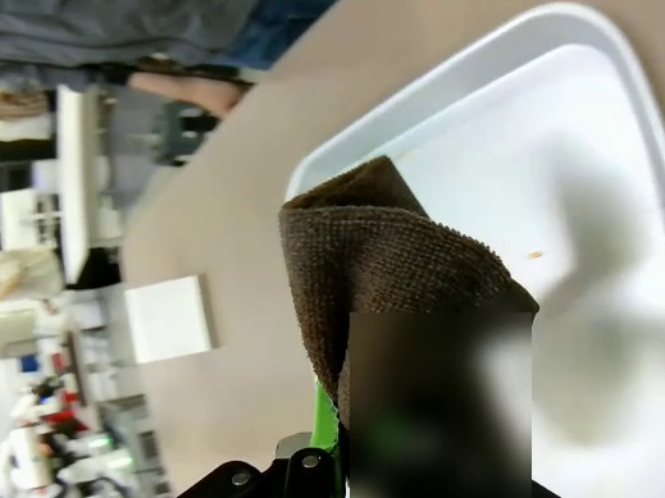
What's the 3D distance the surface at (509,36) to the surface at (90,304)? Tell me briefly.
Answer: 205.9 inches
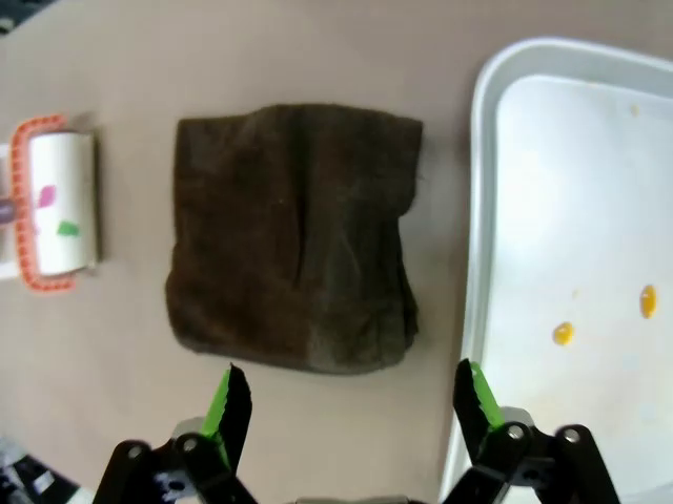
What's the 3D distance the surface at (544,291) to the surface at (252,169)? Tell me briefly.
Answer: 7.5 inches
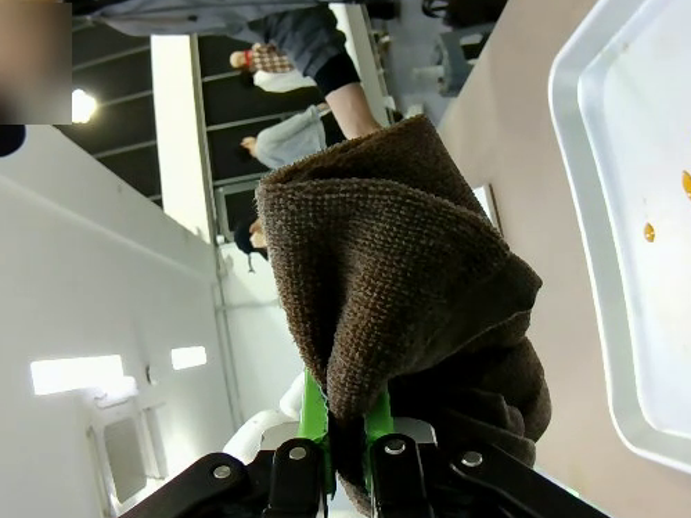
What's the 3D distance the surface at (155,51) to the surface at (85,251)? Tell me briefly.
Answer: 154.6 inches
